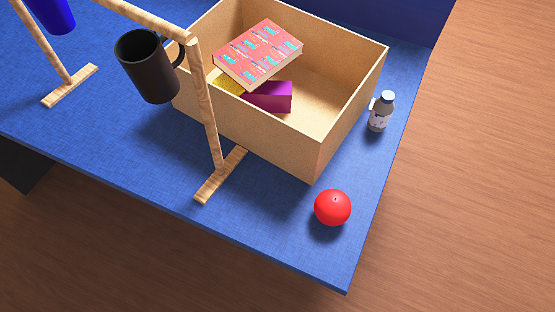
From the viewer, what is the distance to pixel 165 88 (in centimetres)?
58.2

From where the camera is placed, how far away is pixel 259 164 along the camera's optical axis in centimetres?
84.2

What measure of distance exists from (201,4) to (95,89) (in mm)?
421

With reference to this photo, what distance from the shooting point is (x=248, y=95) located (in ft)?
2.838

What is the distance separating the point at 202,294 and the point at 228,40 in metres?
0.910

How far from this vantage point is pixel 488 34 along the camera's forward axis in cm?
214.2

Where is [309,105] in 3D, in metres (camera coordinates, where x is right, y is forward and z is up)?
(0.080, 0.932, 0.126)

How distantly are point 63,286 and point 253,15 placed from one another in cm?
118.9

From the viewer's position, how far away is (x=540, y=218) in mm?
1543

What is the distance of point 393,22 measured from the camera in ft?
3.823

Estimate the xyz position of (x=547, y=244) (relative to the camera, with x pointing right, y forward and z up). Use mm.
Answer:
(1077, 1485, -354)

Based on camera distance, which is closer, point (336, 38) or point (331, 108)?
point (336, 38)

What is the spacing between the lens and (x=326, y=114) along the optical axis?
3.012ft

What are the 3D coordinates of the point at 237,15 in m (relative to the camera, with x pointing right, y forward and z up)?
(-0.104, 0.966, 0.365)

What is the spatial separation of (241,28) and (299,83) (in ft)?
0.744

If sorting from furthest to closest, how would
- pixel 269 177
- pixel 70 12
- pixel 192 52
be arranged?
pixel 269 177
pixel 70 12
pixel 192 52

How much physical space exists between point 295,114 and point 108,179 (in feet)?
1.486

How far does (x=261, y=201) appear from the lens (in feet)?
2.607

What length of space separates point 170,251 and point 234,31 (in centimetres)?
89.1

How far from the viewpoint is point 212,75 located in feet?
3.220

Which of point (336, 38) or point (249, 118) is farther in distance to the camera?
point (336, 38)

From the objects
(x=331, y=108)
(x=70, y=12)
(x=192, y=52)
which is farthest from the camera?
(x=331, y=108)
